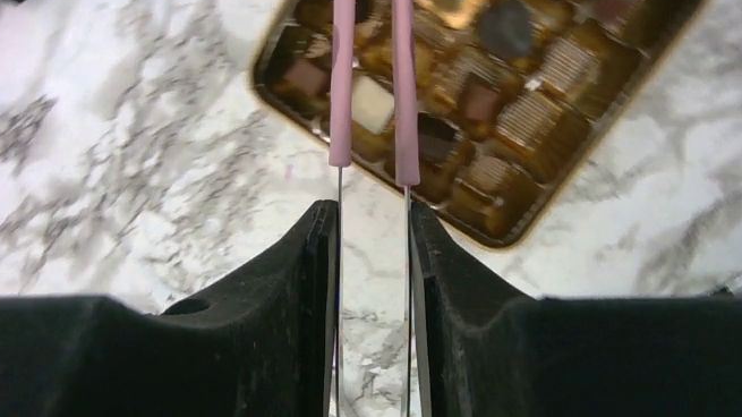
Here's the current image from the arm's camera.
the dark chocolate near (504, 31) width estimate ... 3.1 cm
